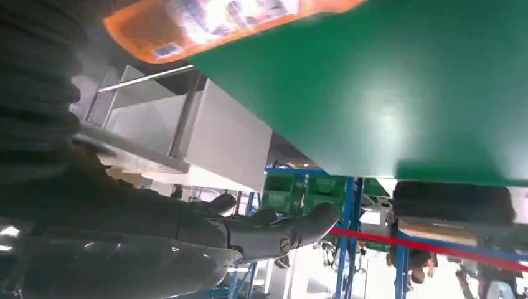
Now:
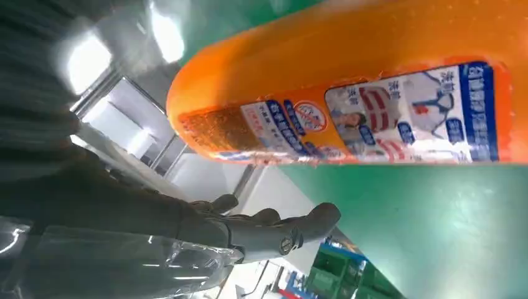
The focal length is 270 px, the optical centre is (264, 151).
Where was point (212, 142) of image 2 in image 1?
[150, 42]
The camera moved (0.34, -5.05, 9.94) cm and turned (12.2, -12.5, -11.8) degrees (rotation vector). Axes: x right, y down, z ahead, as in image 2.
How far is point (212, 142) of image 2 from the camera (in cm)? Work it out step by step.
Same point in image 1: (150, 42)
Lens distortion: small
Corrected for the turn = (150, 42) rotated by (-12.2, 12.5, 11.8) degrees = (235, 96)
Shift in y = 96 − 142 = -46 px
Pixels from centre = 96 − 151 = -55 px
Depth = (focal length × move down − pixels from centre × move ahead) / shift = (270 × (-5.05) − (-55) × 9.94) / (-46) = (-1363.5 − (-546.7)) / (-46) = -816.8 / (-46) = 17.8 cm
